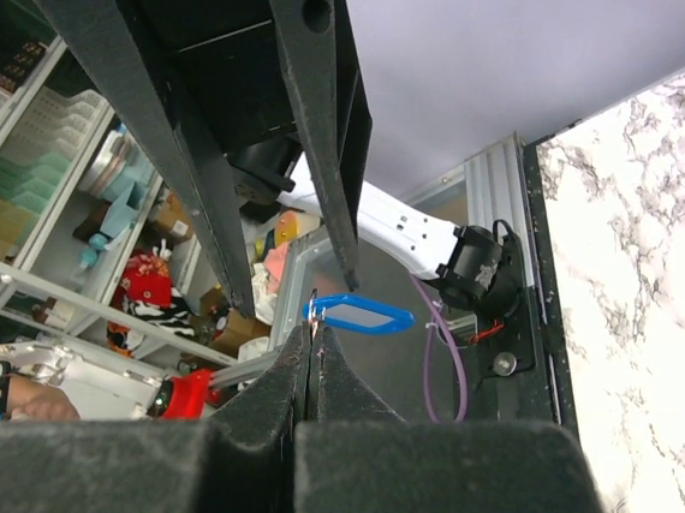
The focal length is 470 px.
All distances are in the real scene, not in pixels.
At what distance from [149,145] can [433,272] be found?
42.7 centimetres

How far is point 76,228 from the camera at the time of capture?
2.317m

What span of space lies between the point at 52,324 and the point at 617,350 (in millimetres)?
2232

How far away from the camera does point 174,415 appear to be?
102.0cm

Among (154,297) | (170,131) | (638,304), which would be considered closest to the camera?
(170,131)

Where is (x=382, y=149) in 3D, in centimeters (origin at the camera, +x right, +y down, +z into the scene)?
(6.9, -18.4, 82.2)

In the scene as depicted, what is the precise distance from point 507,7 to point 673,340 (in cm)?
43.6

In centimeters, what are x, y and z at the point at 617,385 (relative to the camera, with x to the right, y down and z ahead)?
(28.1, 13.2, 47.8)

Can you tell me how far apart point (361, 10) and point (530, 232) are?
0.373 metres

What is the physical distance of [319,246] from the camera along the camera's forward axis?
3.460ft

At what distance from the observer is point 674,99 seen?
585 millimetres

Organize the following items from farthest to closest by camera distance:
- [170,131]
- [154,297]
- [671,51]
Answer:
[154,297]
[671,51]
[170,131]

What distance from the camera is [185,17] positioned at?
14.0cm

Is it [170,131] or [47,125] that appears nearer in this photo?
[170,131]

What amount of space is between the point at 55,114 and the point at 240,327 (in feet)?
4.442

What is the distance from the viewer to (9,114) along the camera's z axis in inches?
77.83

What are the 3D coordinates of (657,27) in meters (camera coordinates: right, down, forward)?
(0.395, -0.287, 0.598)

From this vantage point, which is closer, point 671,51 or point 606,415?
point 606,415

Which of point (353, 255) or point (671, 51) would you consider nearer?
point (353, 255)

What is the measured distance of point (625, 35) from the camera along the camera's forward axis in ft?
2.006

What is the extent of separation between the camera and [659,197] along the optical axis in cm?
54.0

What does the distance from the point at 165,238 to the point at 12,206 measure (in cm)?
63.1

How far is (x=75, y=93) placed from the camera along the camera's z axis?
2.384m
